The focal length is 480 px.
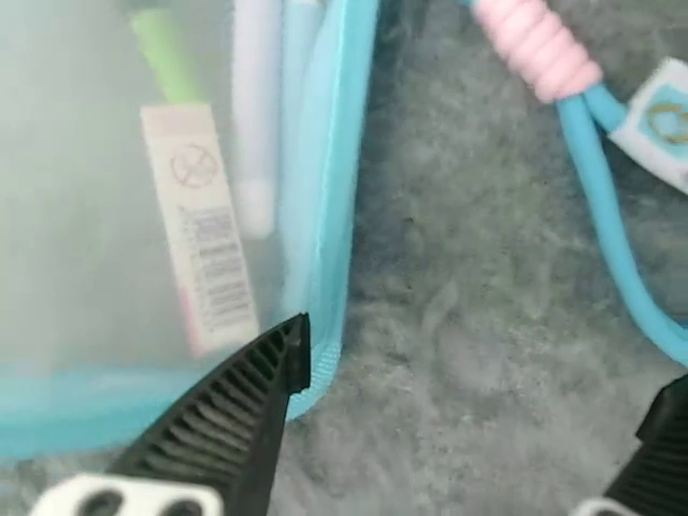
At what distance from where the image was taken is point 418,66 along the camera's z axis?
136 mm

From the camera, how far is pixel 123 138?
0.14m

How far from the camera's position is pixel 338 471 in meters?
0.16

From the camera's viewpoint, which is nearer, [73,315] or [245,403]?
[245,403]

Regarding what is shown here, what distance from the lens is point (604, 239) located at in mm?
133

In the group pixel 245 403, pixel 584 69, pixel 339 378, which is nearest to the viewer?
pixel 245 403

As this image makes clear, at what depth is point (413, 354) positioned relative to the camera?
0.483 feet

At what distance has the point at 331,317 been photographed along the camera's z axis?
142 mm

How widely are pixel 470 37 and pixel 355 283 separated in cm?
7.6

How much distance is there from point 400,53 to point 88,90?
0.09 meters

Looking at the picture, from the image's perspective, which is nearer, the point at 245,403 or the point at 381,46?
the point at 245,403

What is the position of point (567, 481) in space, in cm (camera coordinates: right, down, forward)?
(6.5, 6.8, 14.8)

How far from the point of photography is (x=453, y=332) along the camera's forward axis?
14.5cm

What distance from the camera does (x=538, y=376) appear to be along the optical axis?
0.14 meters

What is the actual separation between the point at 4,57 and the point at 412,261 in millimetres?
129

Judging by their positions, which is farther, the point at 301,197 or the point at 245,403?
the point at 301,197

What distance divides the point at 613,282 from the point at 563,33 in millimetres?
68

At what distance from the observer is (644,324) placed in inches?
5.23

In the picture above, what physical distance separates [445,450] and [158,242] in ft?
0.35

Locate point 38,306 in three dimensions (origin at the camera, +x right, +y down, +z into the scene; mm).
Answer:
(-92, 14, 142)

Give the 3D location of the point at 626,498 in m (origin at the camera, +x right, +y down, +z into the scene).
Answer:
(0.045, 0.040, 0.080)

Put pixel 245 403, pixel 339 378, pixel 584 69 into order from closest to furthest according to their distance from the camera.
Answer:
pixel 245 403, pixel 584 69, pixel 339 378

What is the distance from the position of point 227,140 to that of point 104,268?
0.05 m
